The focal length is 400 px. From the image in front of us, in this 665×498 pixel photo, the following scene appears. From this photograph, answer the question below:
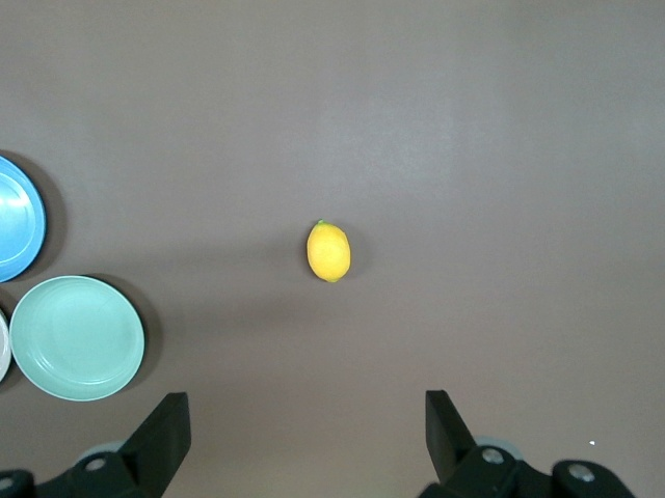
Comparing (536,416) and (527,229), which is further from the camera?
(536,416)

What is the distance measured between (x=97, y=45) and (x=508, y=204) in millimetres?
640

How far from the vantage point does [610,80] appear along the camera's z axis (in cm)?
58.2

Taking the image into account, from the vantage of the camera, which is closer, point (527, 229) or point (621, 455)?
point (527, 229)

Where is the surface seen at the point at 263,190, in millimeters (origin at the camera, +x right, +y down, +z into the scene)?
(-106, -90, 597)

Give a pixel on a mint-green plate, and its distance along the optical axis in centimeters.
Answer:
(75,337), 61.4 centimeters

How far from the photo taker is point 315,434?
65.4 centimetres

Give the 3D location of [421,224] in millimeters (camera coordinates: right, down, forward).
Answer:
(130, -39, 608)

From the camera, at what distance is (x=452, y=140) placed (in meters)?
0.591

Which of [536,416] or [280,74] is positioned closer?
[280,74]

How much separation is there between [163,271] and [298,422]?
1.060 ft

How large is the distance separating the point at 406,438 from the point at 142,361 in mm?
443

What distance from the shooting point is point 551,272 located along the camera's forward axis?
2.042 feet

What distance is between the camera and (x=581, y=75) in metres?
0.580

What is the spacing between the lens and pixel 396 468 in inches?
26.23

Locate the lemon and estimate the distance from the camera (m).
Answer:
[328,252], 0.554 m

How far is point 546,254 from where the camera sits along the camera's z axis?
0.618m

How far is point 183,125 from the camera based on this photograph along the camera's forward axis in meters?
0.581

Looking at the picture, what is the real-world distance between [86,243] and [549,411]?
2.559 ft
